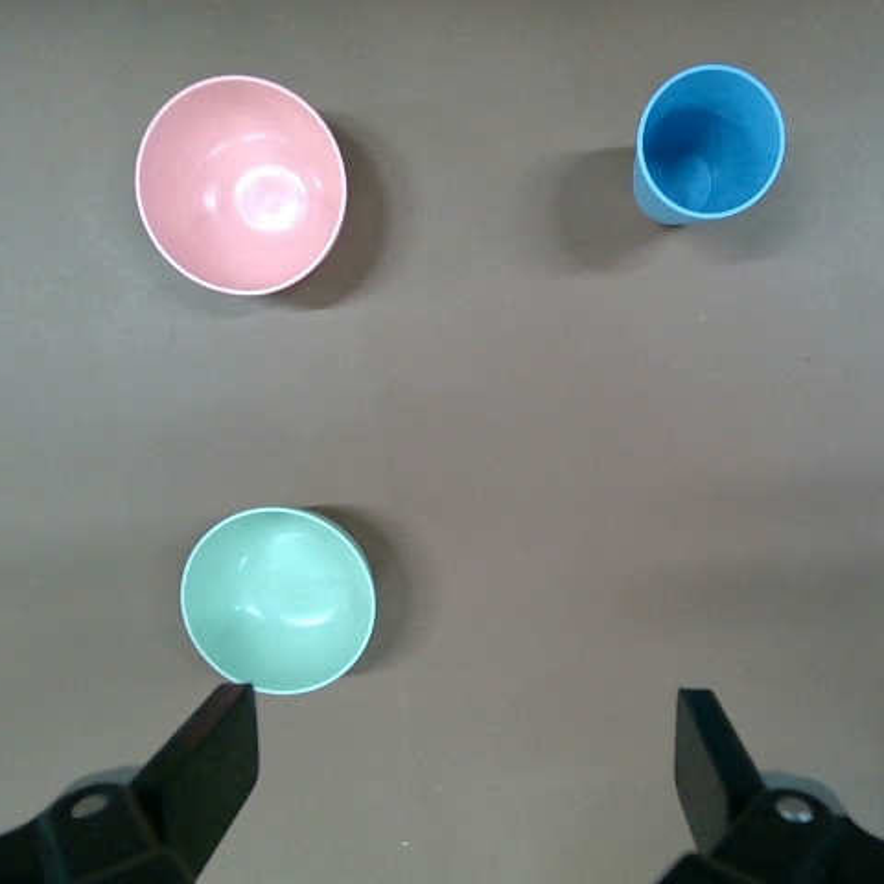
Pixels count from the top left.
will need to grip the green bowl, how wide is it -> The green bowl measures 13.4cm across.
